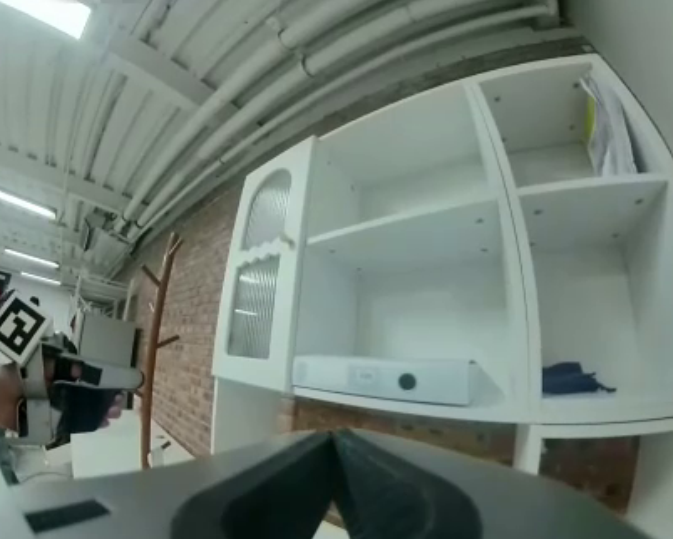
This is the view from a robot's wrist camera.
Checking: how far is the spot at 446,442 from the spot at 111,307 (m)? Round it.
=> Approximately 4.16 m
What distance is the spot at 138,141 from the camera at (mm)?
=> Approximately 1777 mm
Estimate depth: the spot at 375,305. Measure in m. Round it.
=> Approximately 0.67 m
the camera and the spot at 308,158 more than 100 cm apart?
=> No
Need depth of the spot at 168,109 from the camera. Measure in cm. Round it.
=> Approximately 154 cm
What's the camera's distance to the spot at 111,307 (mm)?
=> Approximately 2821 mm
